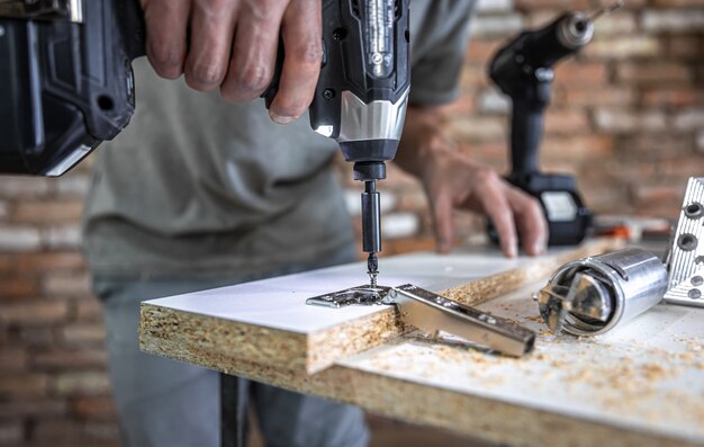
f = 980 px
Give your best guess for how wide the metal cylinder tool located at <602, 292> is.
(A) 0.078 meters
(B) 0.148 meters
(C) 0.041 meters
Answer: C
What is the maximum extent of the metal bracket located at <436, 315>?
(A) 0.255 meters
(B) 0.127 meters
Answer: B
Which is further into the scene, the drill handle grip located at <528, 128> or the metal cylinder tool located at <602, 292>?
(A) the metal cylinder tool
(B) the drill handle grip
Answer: B
